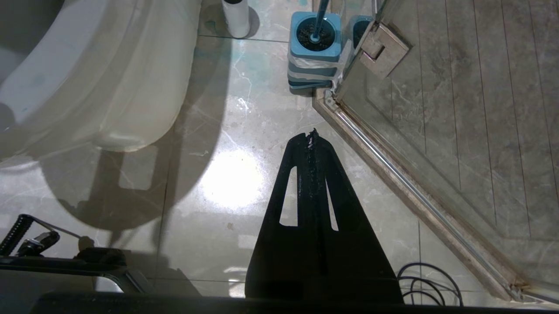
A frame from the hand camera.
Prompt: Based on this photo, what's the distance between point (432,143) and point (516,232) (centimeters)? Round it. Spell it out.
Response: Twenty-two centimetres.

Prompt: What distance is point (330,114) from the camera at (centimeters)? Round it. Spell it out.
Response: Sixty-five centimetres.

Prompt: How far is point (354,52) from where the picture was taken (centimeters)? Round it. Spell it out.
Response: Forty-eight centimetres.

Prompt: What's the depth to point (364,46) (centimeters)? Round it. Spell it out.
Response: Forty-five centimetres.

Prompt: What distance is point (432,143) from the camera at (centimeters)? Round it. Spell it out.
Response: Fifty centimetres.

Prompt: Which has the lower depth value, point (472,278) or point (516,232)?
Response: Point (516,232).

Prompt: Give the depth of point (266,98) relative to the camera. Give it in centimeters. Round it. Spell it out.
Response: Seventy centimetres.

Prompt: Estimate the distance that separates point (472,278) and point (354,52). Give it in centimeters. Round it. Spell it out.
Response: Fifty-five centimetres.

